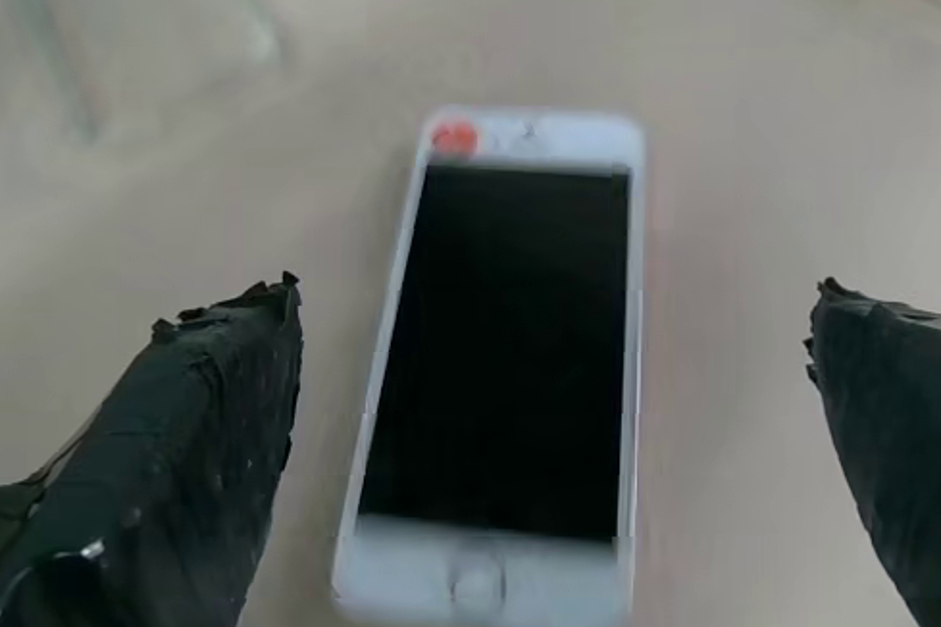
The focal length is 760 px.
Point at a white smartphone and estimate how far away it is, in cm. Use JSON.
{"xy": [485, 527], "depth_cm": 13.9}
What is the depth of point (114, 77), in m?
0.219
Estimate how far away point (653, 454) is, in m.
0.148
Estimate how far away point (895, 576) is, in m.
0.079
